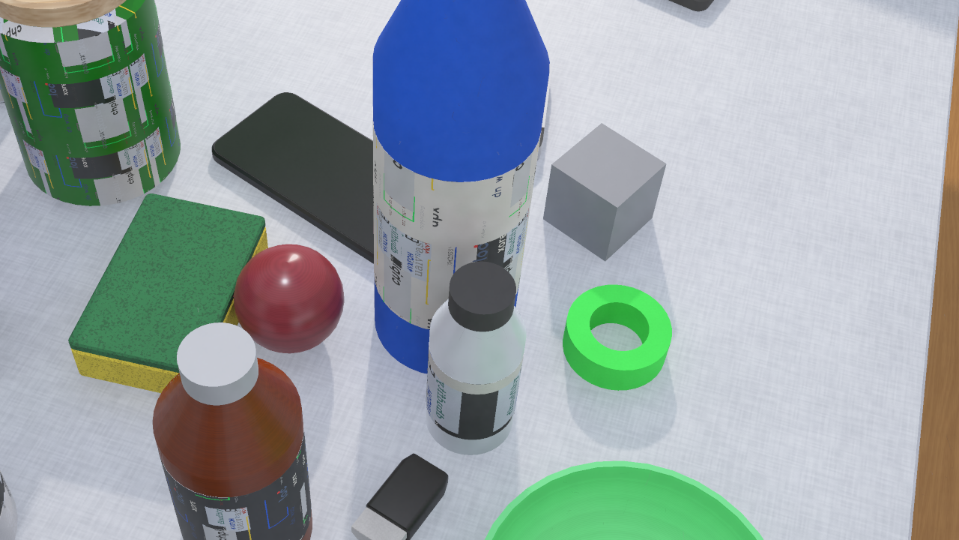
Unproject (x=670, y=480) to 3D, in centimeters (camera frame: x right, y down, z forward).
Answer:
(9.0, 9.9, 56.8)

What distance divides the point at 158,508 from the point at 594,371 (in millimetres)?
229

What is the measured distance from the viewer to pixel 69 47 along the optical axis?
23.63 inches

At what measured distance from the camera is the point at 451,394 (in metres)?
0.572

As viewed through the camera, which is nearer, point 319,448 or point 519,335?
point 519,335

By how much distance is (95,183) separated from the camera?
0.675m

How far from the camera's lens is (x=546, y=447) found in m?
0.616

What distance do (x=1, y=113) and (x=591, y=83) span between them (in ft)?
1.213

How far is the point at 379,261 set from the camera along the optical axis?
599mm

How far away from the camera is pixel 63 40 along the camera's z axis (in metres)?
0.597

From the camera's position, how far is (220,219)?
2.156 feet

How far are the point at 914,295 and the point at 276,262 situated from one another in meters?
0.362

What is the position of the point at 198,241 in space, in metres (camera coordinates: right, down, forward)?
(-0.150, -0.015, 0.646)

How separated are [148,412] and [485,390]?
178 mm

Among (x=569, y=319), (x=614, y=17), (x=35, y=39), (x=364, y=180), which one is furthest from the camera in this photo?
(x=614, y=17)

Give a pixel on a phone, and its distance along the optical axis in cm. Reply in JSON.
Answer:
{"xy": [306, 166], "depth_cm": 71.6}

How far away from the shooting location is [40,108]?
63.2 cm

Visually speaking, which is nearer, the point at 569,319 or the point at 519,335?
the point at 519,335
